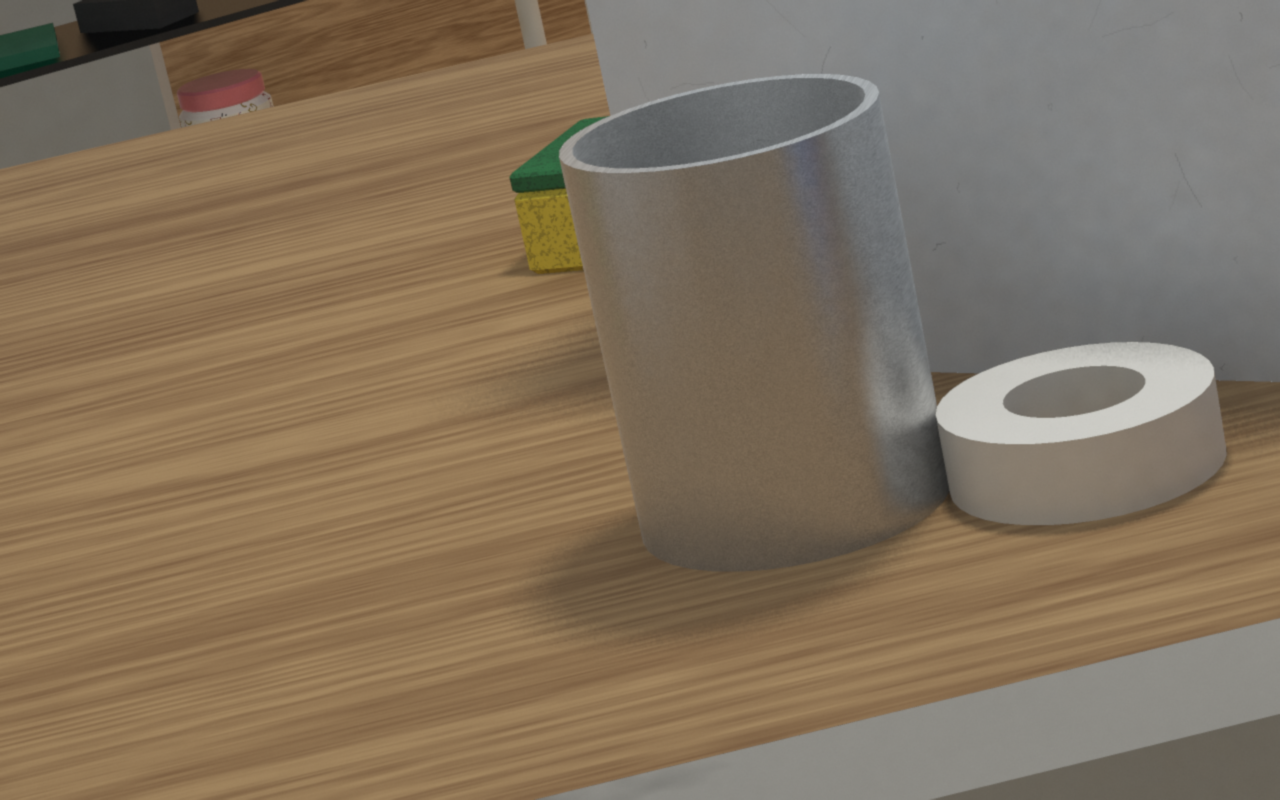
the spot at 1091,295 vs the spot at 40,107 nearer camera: The spot at 1091,295.
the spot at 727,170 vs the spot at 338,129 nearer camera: The spot at 727,170.
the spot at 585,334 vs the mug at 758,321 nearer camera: The mug at 758,321.
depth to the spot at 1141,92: 75 centimetres.
